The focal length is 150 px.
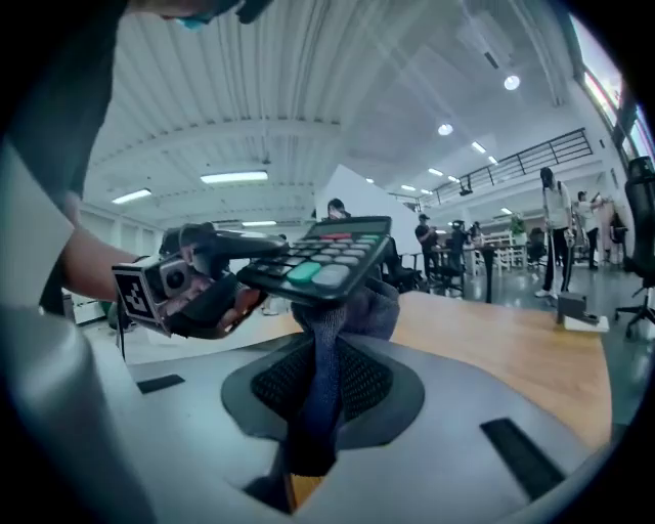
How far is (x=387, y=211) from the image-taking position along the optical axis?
14.188ft

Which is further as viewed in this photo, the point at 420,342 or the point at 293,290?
the point at 420,342

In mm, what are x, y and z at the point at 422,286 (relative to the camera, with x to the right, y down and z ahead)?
(1924, 569, 2826)

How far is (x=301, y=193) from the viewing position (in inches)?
157.91

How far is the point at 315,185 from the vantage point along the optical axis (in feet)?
11.46

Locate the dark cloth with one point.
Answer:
(325, 358)

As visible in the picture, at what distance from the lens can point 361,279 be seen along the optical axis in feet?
0.32

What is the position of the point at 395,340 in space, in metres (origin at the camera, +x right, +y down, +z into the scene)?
(0.216, 0.261, 0.433)

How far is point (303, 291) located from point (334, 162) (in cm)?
284.9

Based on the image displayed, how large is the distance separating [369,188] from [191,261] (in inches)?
187.35

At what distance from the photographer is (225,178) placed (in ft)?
7.30

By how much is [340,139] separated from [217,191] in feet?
10.30

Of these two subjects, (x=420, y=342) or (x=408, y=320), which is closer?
(x=420, y=342)

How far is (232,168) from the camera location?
2.47 meters

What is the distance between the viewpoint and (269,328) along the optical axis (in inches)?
23.94

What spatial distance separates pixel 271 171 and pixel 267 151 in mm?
598

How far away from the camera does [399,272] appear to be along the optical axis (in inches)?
81.77

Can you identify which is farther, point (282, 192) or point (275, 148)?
point (282, 192)
